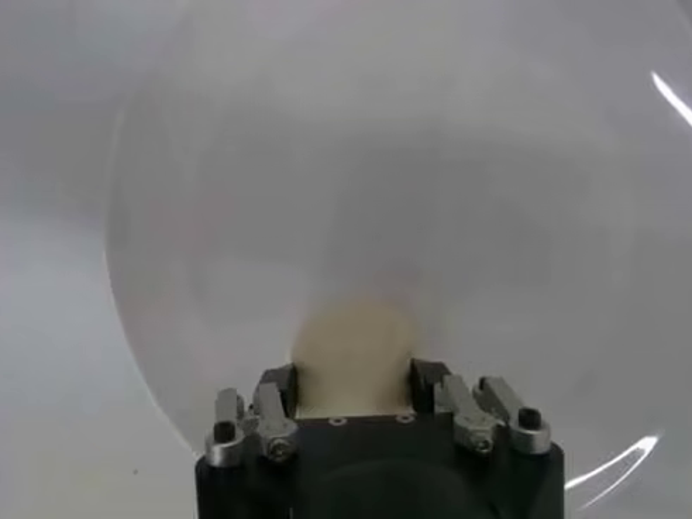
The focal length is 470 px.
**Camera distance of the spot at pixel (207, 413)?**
approx. 0.243 m

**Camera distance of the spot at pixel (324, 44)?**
approx. 0.239 m

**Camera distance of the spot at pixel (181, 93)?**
approx. 0.230 m

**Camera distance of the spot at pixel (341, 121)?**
approx. 0.244 m

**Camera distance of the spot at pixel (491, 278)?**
approx. 0.251 m

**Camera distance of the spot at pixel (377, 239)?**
approx. 0.248 m

